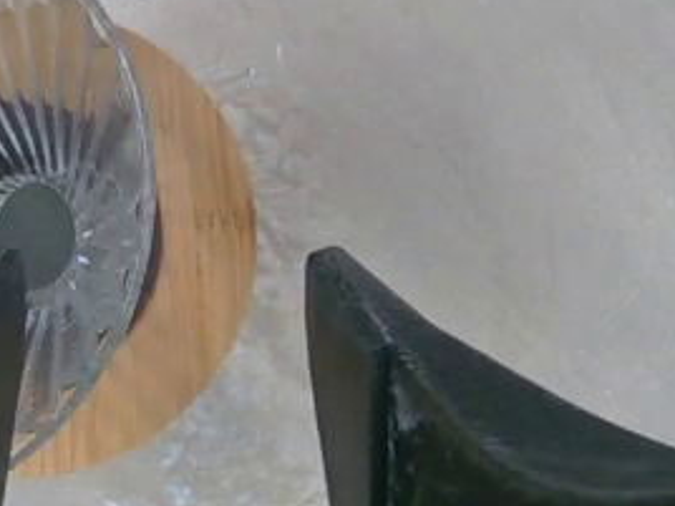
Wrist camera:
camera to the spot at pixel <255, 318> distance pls I'd say 35.1 cm.
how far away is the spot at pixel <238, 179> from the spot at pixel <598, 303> The distance is about 19.5 cm.
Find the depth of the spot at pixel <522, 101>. Somewhere near 36.4 cm.
